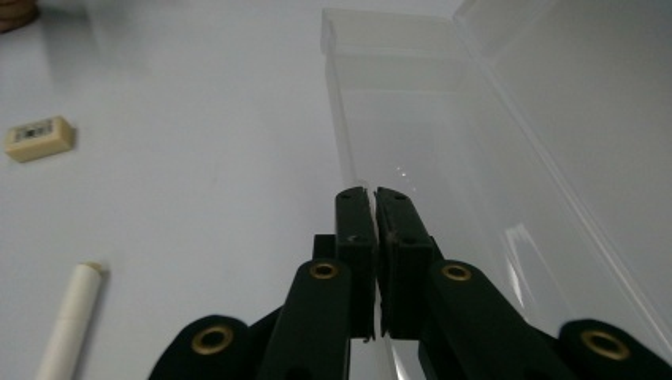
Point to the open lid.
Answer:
[588,103]

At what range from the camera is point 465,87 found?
24.9 centimetres

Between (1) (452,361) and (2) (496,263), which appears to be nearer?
(1) (452,361)

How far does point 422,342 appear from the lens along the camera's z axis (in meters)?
0.074

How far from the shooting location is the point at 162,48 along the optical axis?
29.8 cm

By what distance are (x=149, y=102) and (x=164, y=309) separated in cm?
16.3

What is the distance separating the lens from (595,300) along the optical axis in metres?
0.163

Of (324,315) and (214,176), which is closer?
(324,315)

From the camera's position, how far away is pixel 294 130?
236 millimetres

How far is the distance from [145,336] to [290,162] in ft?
0.399

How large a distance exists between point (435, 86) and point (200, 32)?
0.703 feet

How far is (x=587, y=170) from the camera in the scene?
7.17 inches

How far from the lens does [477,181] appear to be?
0.210 meters

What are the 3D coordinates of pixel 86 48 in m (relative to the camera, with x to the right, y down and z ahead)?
(-0.219, -0.125, 0.301)

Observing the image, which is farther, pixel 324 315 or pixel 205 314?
pixel 205 314

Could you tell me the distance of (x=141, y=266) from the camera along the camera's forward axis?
18.3cm

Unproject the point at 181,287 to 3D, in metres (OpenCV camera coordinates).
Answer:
(-0.079, 0.050, 0.176)

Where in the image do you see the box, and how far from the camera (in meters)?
(444,133), 0.232 meters

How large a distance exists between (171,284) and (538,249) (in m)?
0.195
